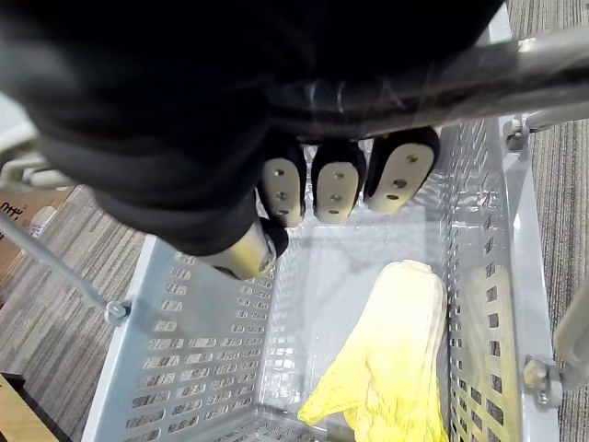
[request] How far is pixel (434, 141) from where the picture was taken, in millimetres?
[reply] 74 mm
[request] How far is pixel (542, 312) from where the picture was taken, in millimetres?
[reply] 105 mm
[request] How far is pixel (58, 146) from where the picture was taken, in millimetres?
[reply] 51 mm
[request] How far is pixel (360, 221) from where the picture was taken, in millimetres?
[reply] 364 mm
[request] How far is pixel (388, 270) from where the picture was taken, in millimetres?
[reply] 304 mm
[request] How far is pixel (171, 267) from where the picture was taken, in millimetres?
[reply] 212 mm
